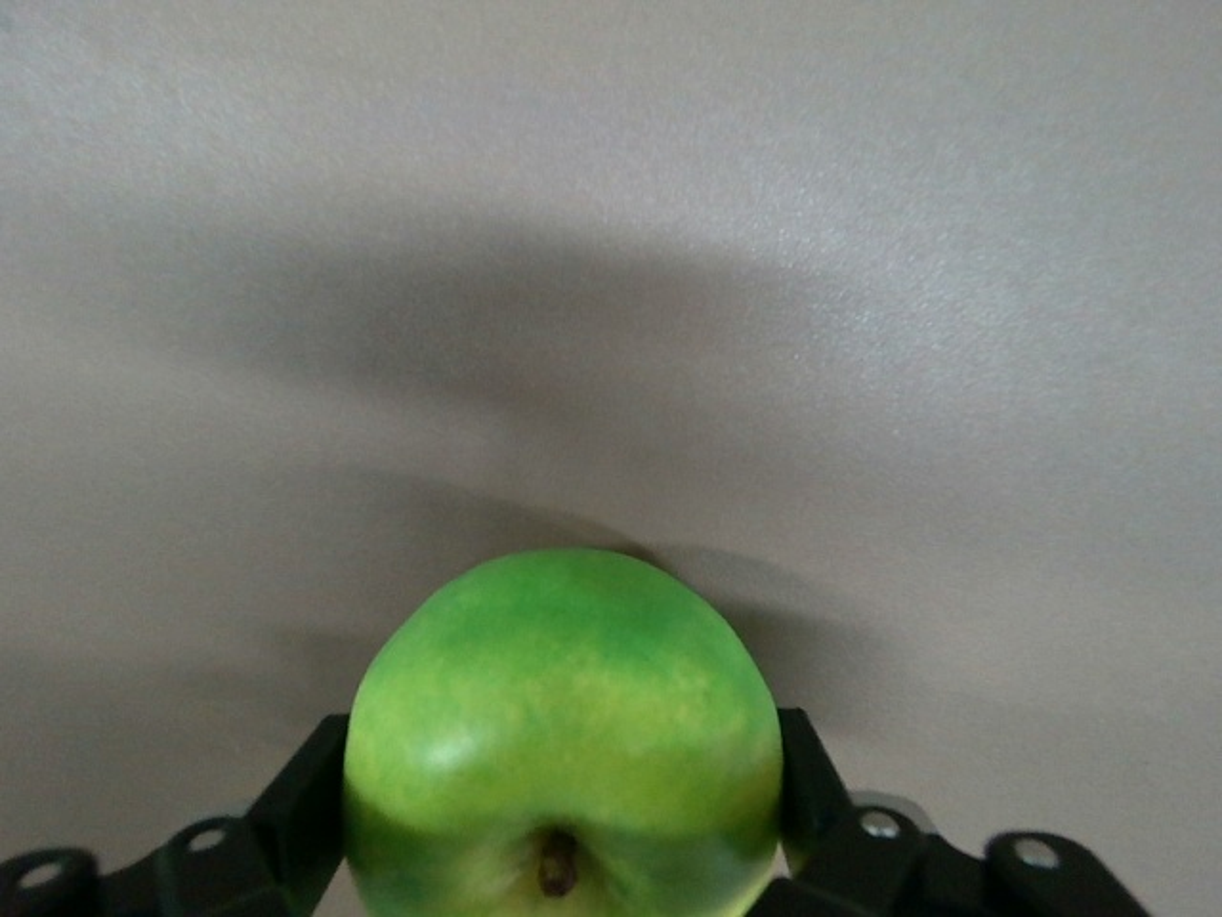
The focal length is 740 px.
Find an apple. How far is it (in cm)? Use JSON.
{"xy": [562, 753], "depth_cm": 11.0}
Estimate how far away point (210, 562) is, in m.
0.18
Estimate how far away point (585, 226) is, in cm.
15.1
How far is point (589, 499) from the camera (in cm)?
16.4
